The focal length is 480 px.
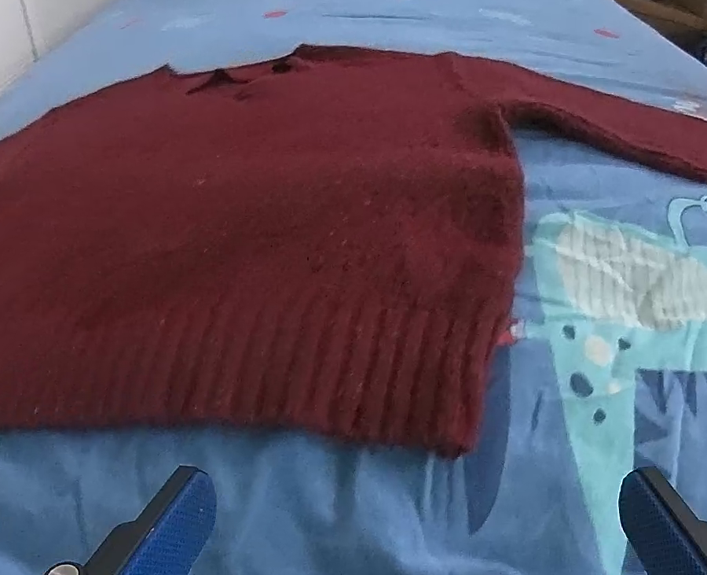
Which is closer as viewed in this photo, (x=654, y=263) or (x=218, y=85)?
(x=654, y=263)

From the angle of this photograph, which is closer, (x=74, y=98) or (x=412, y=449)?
(x=412, y=449)

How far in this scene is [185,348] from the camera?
0.253 meters

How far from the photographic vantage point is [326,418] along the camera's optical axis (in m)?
0.216

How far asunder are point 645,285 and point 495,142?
0.155 meters

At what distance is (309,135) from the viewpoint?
0.378 meters

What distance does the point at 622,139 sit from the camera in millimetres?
359

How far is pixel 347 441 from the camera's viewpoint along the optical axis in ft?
0.713

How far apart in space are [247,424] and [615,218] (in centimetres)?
27.3

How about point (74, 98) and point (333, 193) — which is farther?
point (74, 98)

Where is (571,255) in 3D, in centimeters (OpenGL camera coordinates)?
(13.7, 2.2, -28.7)

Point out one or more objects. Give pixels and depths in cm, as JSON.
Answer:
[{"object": "teal cartoon dragon", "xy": [690, 294], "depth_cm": 26.1}, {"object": "dark red ribbed-hem knitted sweater", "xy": [243, 231], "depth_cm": 30.6}]

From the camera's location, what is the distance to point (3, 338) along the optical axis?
0.265 metres

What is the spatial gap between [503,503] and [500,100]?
309mm

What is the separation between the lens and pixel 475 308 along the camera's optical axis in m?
0.244

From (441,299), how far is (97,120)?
1.438 feet

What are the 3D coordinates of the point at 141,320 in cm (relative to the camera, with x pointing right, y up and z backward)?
(-12.7, -1.7, -27.0)

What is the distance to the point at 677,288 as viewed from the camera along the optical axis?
26.5cm
